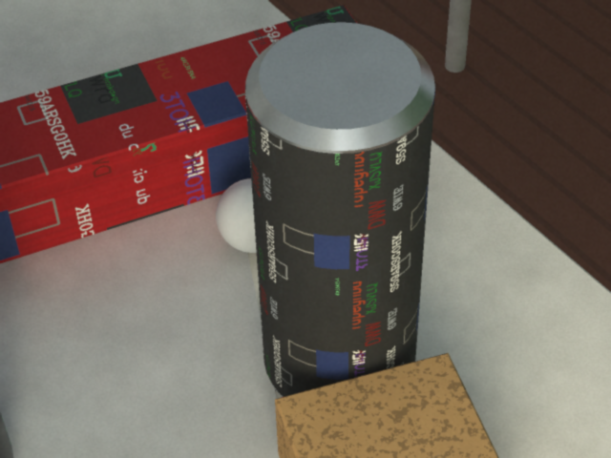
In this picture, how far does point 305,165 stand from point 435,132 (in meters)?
1.404

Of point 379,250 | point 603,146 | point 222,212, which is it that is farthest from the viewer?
point 603,146

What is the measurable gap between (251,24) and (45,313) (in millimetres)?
180

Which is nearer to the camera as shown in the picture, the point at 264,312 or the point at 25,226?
the point at 264,312

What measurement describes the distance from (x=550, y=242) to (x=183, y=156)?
14.3 cm

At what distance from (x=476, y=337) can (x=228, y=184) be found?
117 mm

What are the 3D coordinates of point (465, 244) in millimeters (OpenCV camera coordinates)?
(61, 6, 501)

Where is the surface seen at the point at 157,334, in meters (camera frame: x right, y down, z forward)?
(-0.053, 0.038, 0.474)

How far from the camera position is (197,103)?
0.499 metres

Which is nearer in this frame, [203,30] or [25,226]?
[25,226]

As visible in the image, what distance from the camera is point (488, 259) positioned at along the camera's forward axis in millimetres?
496

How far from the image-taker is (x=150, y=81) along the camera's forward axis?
19.99 inches

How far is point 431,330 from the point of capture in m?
0.474

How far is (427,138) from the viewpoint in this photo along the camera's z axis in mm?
368

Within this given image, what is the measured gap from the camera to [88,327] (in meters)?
0.477

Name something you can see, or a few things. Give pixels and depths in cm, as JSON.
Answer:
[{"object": "can", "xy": [339, 200], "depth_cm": 36.4}]

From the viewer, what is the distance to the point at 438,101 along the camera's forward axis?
1786 millimetres

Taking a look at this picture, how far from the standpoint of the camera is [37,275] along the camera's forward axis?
0.494 m
